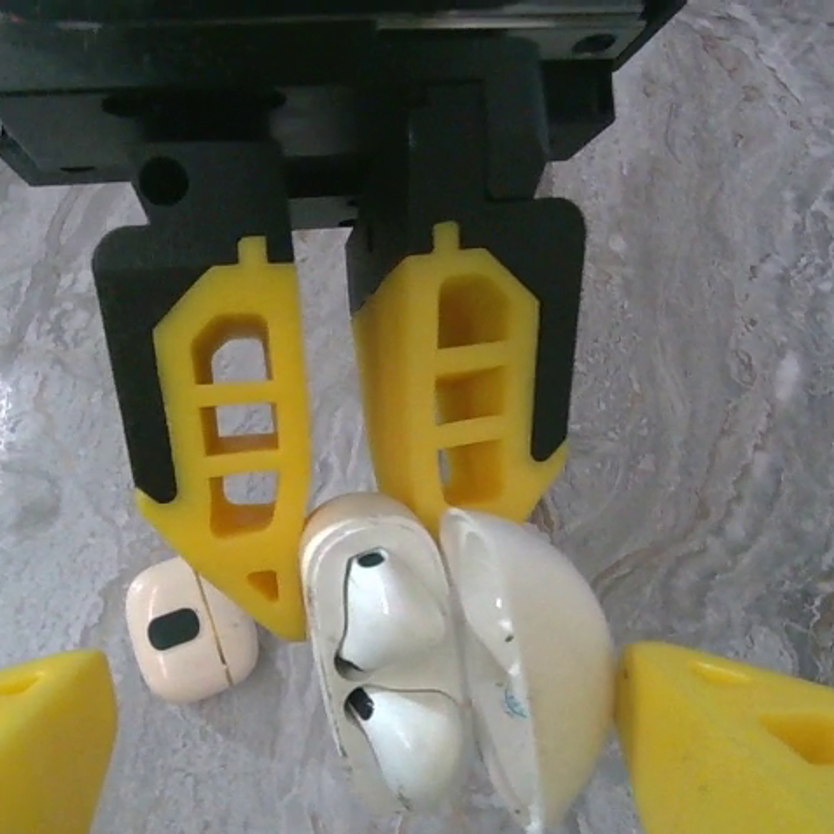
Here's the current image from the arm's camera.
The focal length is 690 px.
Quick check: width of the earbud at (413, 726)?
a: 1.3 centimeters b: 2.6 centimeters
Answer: a
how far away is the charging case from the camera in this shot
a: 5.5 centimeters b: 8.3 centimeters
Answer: b
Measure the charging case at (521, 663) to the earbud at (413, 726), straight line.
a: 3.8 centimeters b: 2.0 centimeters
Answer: b
